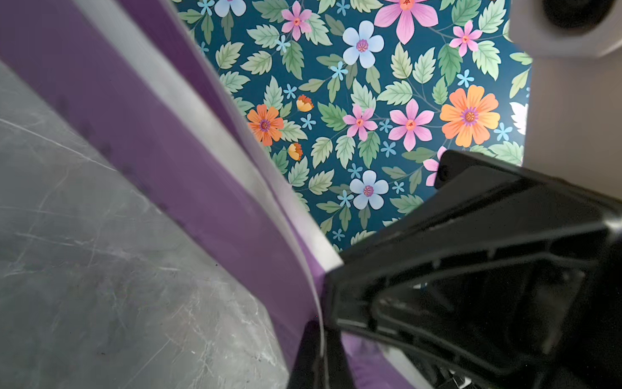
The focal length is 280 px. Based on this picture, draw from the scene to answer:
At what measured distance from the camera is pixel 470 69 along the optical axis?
1.797 ft

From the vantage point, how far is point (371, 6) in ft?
1.77

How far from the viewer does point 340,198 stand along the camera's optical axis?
0.66 meters

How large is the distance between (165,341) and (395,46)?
583 mm

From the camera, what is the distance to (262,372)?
0.33m

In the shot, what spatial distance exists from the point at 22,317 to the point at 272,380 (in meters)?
0.24

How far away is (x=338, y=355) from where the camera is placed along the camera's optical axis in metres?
0.08

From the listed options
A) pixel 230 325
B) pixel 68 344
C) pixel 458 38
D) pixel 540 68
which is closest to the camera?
pixel 540 68

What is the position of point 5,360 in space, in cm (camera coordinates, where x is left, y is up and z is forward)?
(16.9, -8.5, 17.2)

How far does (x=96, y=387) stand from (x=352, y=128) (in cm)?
53.4

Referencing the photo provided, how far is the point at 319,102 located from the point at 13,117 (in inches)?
18.27

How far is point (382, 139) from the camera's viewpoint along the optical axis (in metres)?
0.61

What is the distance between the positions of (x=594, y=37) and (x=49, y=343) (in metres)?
0.30

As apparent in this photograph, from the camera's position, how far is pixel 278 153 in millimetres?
646

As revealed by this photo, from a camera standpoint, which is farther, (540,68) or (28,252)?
(28,252)

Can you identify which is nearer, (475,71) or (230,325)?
(230,325)

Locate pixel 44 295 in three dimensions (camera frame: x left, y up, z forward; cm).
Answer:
(17.6, -6.2, 20.1)

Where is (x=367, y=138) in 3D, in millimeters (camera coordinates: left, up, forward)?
(-124, 118, 611)

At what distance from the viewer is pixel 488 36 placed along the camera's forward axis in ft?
1.73

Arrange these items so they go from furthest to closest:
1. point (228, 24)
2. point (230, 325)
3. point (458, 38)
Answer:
point (228, 24) → point (458, 38) → point (230, 325)

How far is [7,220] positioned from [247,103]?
472 mm

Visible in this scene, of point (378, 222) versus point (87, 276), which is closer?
point (87, 276)

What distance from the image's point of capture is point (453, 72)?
21.78 inches
